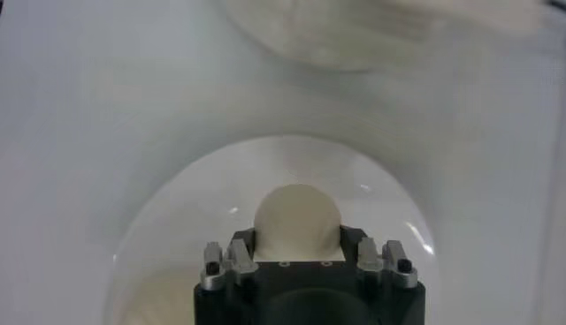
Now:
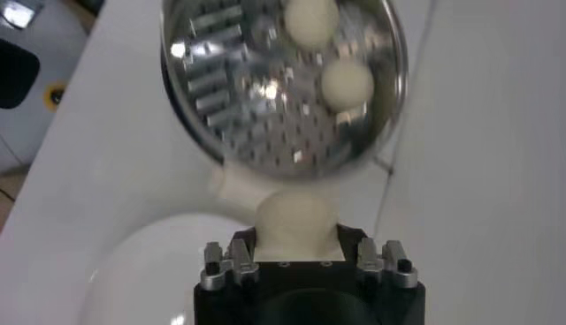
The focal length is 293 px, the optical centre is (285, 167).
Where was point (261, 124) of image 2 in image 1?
out of view
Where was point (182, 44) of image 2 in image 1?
out of view
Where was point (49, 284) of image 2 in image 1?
[56, 284]
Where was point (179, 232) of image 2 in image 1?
[243, 176]
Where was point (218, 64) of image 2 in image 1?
out of view
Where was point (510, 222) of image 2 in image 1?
out of view
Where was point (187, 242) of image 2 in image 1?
[261, 192]
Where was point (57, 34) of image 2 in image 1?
out of view
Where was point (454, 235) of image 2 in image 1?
out of view
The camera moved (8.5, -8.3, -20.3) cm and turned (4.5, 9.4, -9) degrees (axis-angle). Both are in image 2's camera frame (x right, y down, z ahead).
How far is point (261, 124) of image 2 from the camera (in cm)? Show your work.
Match in image 1: out of view, so can't triangulate
Depth ≈ 37.3 cm
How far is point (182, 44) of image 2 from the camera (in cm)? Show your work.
Match in image 1: out of view, so can't triangulate
Depth ≈ 33.9 cm
